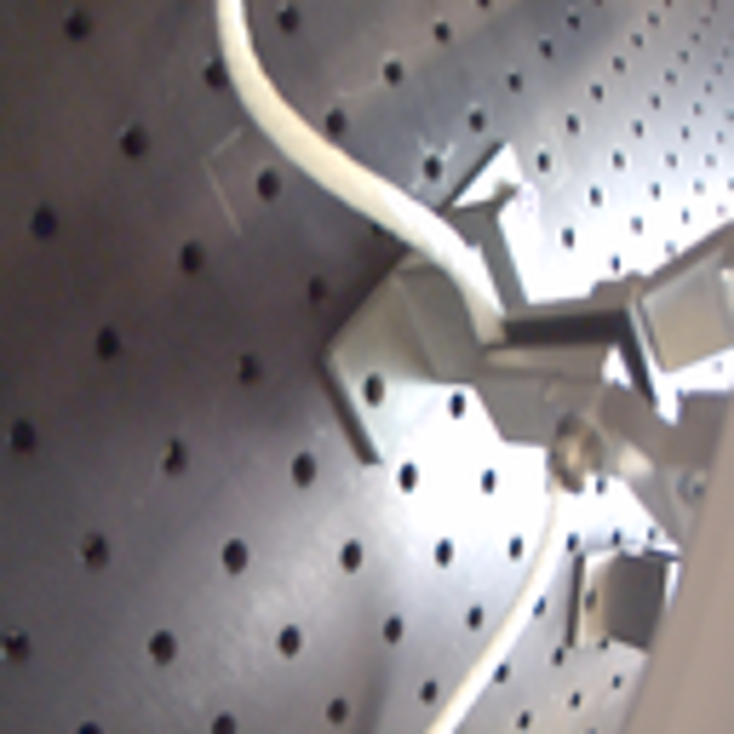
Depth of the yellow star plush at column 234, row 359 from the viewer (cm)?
I don't see any yellow star plush in this image.
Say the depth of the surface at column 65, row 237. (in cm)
Maybe 11.4 centimetres.
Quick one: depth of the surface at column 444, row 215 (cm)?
The camera is 16.7 centimetres from the surface at column 444, row 215.
